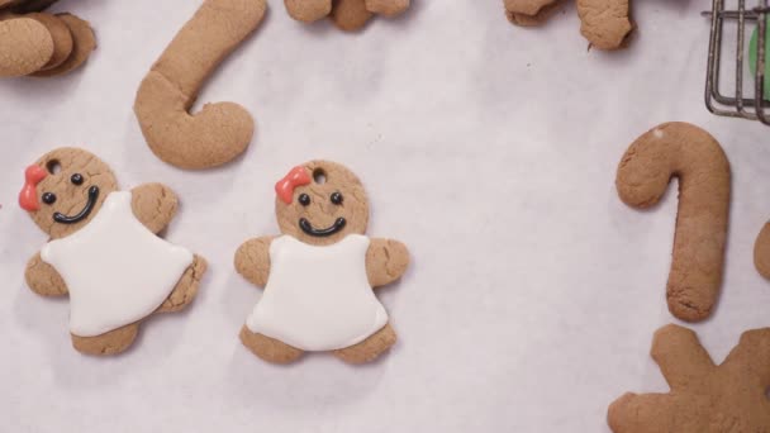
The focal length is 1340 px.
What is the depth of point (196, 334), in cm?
65.8
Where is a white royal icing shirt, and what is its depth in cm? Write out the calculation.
Position in the image: (114, 269)
Opposite edges: (70, 331), (151, 232)
Size in the image = sqrt((151 - 70)^2 + (331 - 232)^2) = 128 px
True size: about 6.1 cm
Depth = focal length * true size / size in the image = 1340 * 6.1 / 128 = 63.9 cm
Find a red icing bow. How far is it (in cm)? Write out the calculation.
Position in the image: (31, 188)
Opposite edges: (27, 209), (36, 166)
Size in the image = sqrt((36 - 27)^2 + (209 - 166)^2) = 44 px
True size: about 2.1 cm
Depth = focal length * true size / size in the image = 1340 * 2.1 / 44 = 64.0 cm
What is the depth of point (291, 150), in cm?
65.7
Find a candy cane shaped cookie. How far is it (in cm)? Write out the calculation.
Position in the image: (692, 214)
Opposite edges: (666, 123), (704, 318)
Size in the image = sqrt((704 - 666)^2 + (318 - 123)^2) = 199 px
True size: about 9.3 cm
Depth = focal length * true size / size in the image = 1340 * 9.3 / 199 = 62.6 cm
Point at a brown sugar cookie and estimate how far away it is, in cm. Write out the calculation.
Position in the image: (105, 250)
Opposite edges: (50, 153), (143, 318)
Size in the image = sqrt((143 - 50)^2 + (318 - 153)^2) = 189 px
True size: about 9.1 cm
Depth = focal length * true size / size in the image = 1340 * 9.1 / 189 = 64.5 cm
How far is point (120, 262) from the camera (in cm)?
64.0
